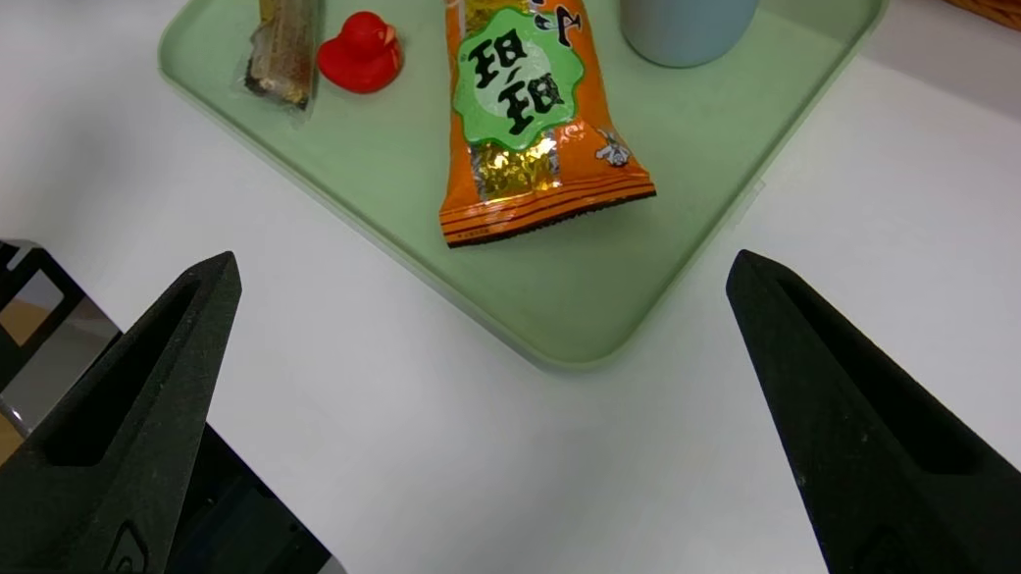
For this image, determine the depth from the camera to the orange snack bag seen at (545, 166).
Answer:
31.8 cm.
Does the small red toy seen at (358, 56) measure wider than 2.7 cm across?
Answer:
Yes.
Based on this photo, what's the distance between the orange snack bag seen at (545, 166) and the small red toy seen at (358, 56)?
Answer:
13.8 cm.
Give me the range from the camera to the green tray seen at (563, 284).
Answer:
33.1 cm.
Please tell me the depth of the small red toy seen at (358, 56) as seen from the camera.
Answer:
37.4 cm.
